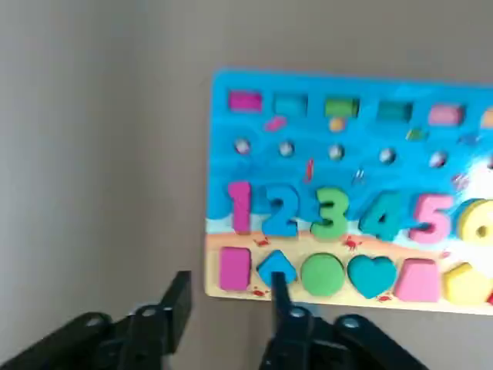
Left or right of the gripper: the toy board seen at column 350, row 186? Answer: That's right.
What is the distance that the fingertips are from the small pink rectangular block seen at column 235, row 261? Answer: Around 8.1 cm, I'd say.
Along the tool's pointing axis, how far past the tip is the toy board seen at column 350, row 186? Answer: I'd say 7.8 cm.
